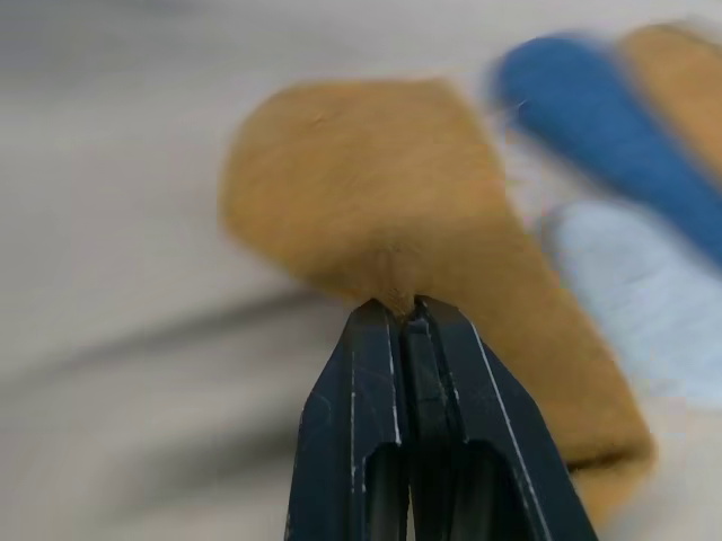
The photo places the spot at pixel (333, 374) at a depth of 7 cm.
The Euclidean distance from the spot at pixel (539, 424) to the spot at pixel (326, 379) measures 3 cm.
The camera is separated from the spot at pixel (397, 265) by 10 cm.
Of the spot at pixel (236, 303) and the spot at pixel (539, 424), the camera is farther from the spot at pixel (236, 303).
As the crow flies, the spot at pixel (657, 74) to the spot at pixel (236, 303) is 21 cm.
